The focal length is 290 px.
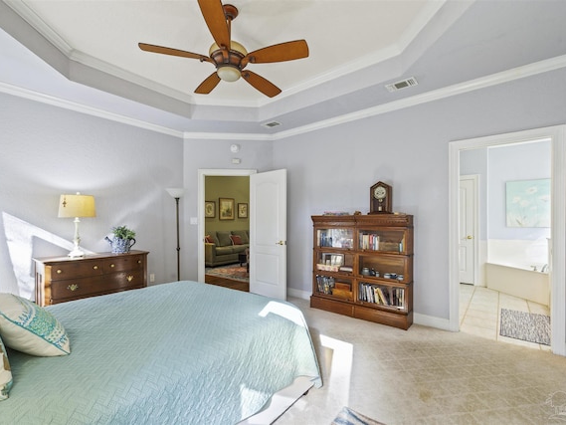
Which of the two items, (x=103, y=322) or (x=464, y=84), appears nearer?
(x=103, y=322)

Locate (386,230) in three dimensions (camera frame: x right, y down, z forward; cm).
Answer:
(128, 22, 354)

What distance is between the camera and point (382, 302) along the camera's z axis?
3.50 m

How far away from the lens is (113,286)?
3.42 meters

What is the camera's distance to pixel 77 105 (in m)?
3.56

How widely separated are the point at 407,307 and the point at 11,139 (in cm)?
474

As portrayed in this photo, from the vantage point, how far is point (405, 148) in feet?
11.8

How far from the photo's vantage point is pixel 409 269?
337cm

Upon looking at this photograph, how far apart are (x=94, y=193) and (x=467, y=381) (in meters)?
4.46

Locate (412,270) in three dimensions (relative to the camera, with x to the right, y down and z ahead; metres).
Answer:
(1.57, 0.70, 3.49)

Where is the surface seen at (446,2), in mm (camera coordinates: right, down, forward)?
(1238, -1593, 2181)

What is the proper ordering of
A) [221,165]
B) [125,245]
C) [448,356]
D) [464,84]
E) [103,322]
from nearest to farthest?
[103,322], [448,356], [464,84], [125,245], [221,165]

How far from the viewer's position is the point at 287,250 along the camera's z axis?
15.8ft

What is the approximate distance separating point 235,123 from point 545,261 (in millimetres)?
5516

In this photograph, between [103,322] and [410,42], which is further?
[410,42]

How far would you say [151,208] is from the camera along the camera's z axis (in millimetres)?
4375

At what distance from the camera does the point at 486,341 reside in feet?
9.69

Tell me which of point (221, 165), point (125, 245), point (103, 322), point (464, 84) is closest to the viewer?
point (103, 322)

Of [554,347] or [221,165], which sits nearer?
[554,347]

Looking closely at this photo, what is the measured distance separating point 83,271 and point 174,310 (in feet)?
6.16

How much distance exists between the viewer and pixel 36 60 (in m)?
2.60

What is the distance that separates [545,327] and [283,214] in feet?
11.3

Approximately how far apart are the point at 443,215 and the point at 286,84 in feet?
8.15
